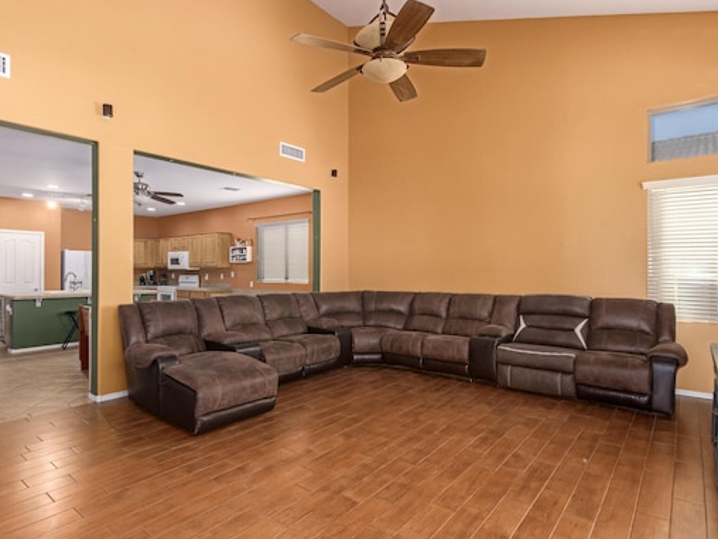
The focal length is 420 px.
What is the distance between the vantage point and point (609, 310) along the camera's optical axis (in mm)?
4534

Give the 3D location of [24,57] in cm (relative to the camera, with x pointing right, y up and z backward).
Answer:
(-273, 173, -337)

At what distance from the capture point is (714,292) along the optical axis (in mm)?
4363

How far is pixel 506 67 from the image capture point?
5566 millimetres

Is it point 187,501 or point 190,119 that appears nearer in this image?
point 187,501

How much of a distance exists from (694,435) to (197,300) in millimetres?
4631

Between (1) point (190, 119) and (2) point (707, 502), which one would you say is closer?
(2) point (707, 502)

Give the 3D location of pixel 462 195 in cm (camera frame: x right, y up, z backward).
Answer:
(143, 101, -592)

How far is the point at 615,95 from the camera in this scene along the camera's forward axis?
4.87 m

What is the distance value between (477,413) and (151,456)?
8.47ft

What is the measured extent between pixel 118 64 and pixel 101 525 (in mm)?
3898

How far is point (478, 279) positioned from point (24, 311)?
22.2 ft

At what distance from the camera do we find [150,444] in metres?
2.95

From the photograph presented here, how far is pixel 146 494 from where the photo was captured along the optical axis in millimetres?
2287

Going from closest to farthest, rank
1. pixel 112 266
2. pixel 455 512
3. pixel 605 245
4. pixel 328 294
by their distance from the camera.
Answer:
pixel 455 512, pixel 112 266, pixel 605 245, pixel 328 294

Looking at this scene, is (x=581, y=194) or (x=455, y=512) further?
(x=581, y=194)

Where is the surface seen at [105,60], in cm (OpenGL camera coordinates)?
(-237, 195, -388)

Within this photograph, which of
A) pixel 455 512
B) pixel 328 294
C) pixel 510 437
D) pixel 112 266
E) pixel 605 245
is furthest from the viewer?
pixel 328 294

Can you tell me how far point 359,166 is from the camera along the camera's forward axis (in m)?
6.85

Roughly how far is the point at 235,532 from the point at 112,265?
2.95m

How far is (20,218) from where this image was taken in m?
8.32

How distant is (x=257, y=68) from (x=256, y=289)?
4.66 m

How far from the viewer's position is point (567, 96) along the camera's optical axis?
5.16 metres
